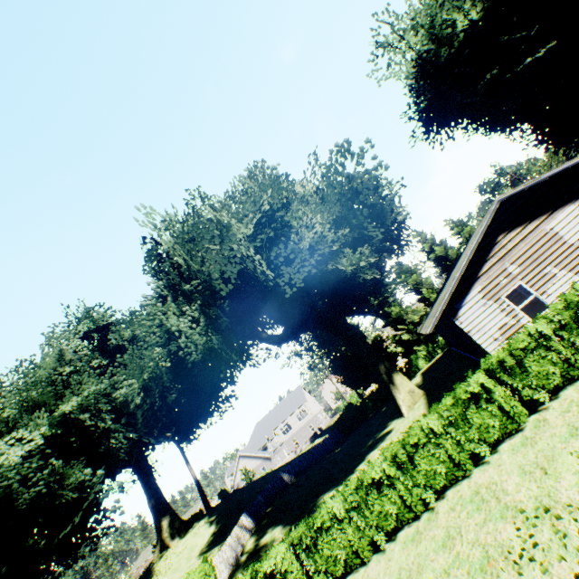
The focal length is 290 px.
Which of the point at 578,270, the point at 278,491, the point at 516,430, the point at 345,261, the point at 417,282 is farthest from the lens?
the point at 417,282

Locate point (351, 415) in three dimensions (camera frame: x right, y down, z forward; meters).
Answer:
(7.71, 15.71, 36.03)

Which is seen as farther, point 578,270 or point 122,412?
point 122,412

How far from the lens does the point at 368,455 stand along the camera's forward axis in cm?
1942

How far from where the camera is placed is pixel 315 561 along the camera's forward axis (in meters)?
8.97

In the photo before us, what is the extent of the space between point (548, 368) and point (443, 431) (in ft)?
12.0

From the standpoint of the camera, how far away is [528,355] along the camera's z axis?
29.2 ft

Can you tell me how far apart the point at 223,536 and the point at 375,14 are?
42657 millimetres

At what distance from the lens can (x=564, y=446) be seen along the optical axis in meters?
6.68

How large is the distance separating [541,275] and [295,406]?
213 feet

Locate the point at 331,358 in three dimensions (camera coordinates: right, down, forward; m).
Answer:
(7.32, 12.05, 50.41)

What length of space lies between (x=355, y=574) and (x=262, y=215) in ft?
50.1

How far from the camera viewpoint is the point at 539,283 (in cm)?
1233

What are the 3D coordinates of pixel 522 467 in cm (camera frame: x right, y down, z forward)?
(576, 439, 716)

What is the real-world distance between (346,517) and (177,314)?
15.8 m

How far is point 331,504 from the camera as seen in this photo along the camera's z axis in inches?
368

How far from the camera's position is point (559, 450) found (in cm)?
671

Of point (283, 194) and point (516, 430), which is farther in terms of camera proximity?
point (283, 194)

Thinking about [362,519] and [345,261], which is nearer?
[362,519]

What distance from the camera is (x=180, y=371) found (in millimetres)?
29906

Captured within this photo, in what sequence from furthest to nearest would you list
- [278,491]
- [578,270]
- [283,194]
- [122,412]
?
1. [122,412]
2. [278,491]
3. [283,194]
4. [578,270]

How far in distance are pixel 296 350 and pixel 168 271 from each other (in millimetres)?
37875

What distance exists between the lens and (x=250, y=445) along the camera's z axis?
6456 centimetres
